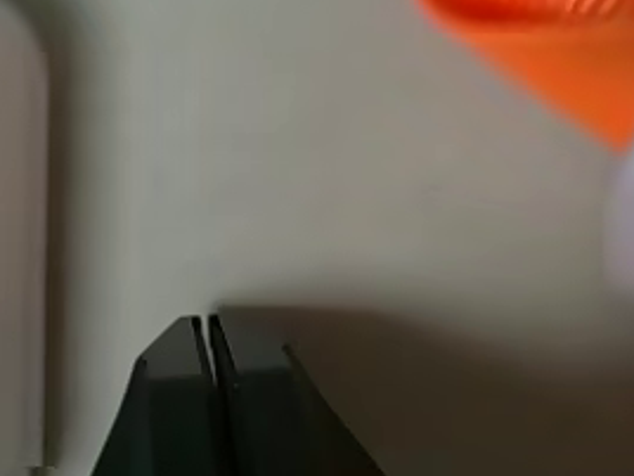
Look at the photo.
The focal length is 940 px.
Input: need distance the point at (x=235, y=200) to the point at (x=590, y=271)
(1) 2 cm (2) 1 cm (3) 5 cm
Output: 3
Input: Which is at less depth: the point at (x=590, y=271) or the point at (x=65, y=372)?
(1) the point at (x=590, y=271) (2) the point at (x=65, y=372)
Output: 1
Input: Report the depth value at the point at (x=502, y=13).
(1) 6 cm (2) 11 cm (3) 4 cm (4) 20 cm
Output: 2
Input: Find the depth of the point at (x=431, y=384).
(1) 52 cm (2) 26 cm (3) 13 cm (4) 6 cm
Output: 3
